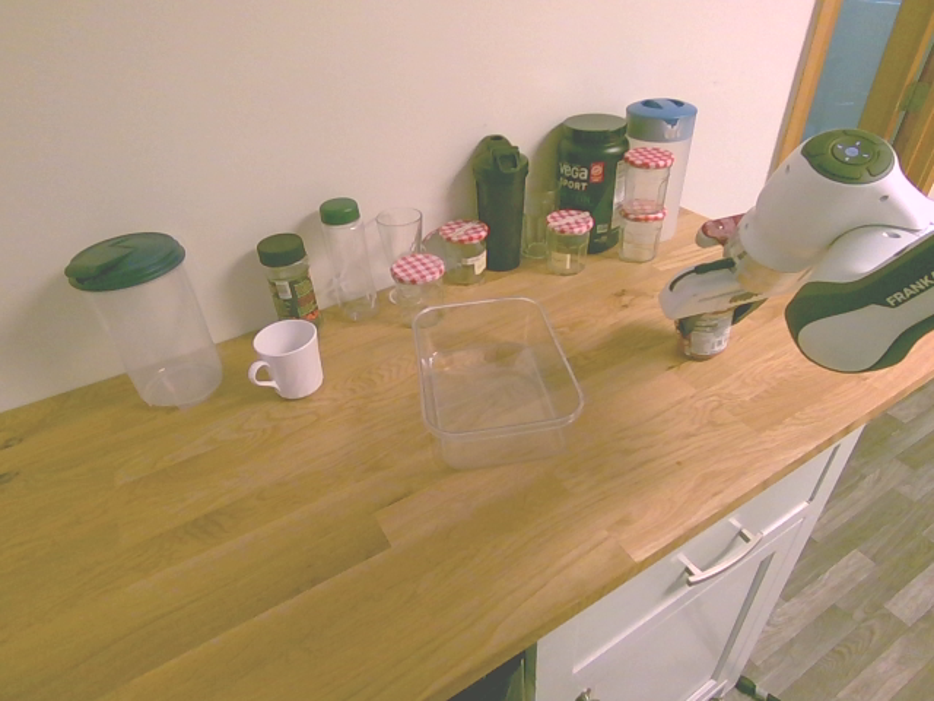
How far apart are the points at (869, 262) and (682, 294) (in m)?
0.194
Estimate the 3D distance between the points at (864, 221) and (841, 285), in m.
0.080
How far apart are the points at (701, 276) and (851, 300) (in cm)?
19.1
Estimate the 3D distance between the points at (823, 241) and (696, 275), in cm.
12.7
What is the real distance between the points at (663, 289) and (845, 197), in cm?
22.9
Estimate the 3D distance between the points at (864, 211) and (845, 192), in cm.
3.4
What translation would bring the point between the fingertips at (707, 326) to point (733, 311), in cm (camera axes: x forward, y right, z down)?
-1.4, 3.1, -2.0
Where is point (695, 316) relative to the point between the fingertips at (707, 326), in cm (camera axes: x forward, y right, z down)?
-7.8, -4.7, -1.0
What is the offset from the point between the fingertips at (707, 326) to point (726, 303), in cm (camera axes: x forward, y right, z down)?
-11.5, -2.5, -2.4
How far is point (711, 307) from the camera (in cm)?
70.4
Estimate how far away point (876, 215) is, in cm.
50.9
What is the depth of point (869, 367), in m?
0.501
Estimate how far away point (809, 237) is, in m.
0.542
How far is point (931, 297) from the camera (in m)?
0.428
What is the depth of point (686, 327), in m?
0.777
